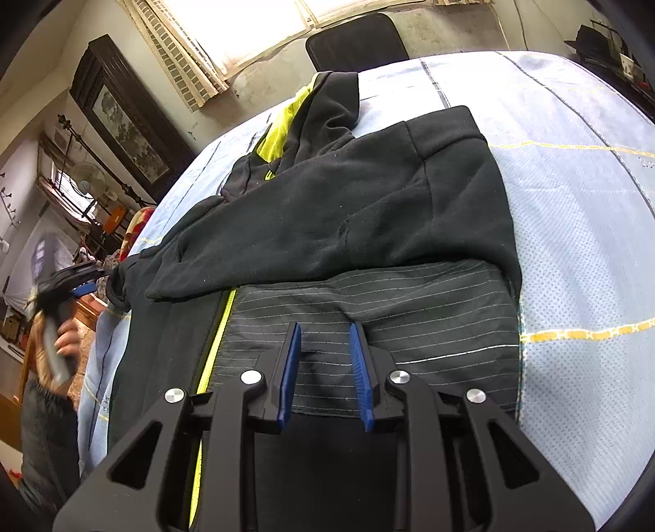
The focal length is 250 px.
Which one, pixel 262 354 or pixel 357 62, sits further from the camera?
pixel 357 62

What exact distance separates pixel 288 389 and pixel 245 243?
13.9 cm

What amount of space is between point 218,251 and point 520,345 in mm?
219

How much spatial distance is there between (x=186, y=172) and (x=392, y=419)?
0.643 m

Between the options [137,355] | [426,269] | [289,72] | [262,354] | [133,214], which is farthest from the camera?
[133,214]

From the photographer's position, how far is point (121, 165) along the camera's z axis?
139.2 cm

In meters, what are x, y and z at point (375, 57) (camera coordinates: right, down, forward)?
(0.218, -0.913, 0.790)

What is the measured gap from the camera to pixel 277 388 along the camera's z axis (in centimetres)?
7.4

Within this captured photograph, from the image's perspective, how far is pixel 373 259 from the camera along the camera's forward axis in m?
0.137

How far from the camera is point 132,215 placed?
1980 millimetres

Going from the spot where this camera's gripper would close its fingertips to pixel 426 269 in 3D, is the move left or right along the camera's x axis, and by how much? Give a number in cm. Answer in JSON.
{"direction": "right", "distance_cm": 5.1}

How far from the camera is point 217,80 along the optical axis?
90.7 centimetres

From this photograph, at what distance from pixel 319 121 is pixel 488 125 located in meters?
0.174

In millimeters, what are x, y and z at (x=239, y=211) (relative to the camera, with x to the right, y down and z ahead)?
(-80, -54, 223)

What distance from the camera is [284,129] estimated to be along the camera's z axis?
0.253m

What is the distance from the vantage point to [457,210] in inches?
4.81

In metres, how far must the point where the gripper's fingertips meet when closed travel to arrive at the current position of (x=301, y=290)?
0.034

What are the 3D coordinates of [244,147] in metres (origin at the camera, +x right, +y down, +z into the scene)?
(-0.140, -0.213, 0.391)

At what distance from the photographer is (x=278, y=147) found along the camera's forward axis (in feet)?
0.836

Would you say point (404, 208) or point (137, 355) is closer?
point (404, 208)

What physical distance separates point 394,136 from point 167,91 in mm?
1675

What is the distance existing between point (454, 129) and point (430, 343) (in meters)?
0.153

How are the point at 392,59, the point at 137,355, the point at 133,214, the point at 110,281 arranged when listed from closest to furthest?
the point at 137,355, the point at 110,281, the point at 392,59, the point at 133,214

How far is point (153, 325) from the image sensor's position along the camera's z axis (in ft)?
0.664

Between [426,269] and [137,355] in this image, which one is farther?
[137,355]

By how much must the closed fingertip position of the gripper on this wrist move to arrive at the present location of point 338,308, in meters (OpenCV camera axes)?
(0.006, -0.016, 0.002)

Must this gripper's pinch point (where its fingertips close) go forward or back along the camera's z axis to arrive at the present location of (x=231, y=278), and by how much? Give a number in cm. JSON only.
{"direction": "forward", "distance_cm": 4.8}
